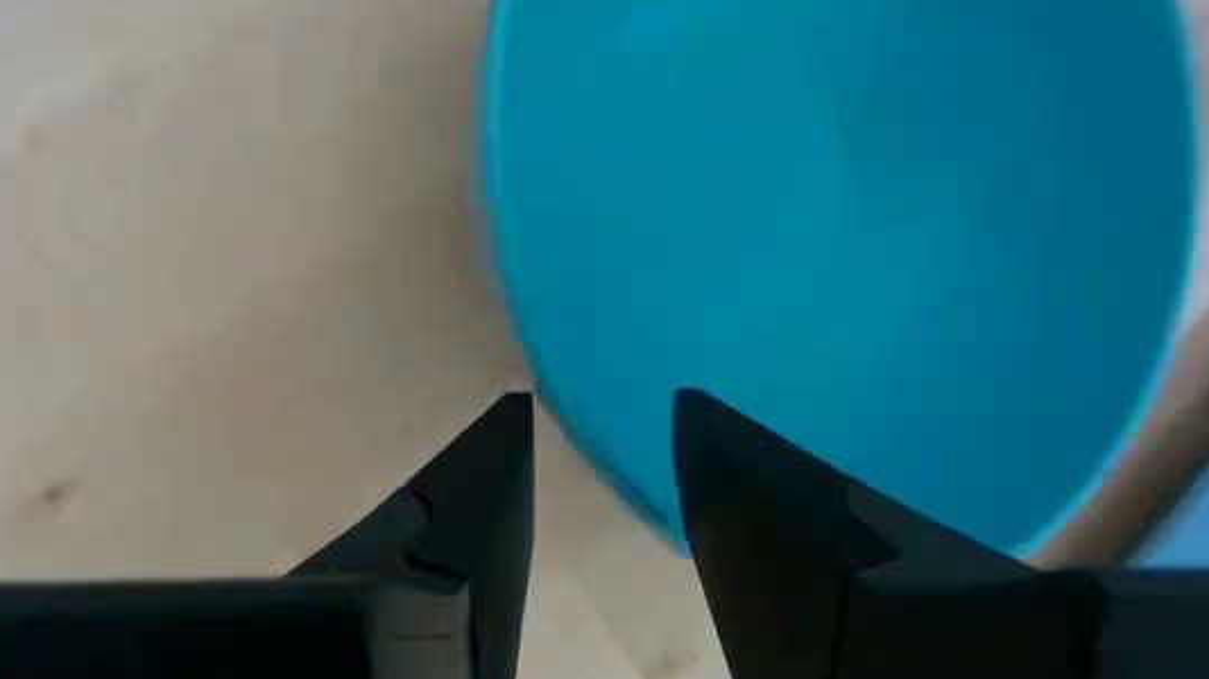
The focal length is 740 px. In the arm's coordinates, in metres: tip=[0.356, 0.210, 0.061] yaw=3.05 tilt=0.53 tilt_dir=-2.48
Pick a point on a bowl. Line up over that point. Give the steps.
Bowl: pixel (863, 166)
Going straight down, the gripper lands at: (468, 371)
Gap right in the image ≈ 0.096 m
Gap up in the image ≈ 0.050 m
Image right, in the arm's axes = (cos(yaw), sin(yaw)) = (cos(3.05), sin(3.05)) = (-0.996, 0.091)
Image up, in the arm's axes = (-sin(yaw), cos(yaw)) = (-0.091, -0.996)
Move = gap right × image right + gap up × image up = 0.096 × (-0.996, 0.091) + 0.050 × (-0.091, -0.996) = (-0.100, -0.041) m
Goal = tip + move = (0.356, 0.210) + (-0.100, -0.041) = (0.256, 0.169) m
Length of the move = √((-0.100)² + (-0.041)²) = 0.108 m
Lined up before the move (within 0.02 m)? 0.108 ≥ 0.02, so no
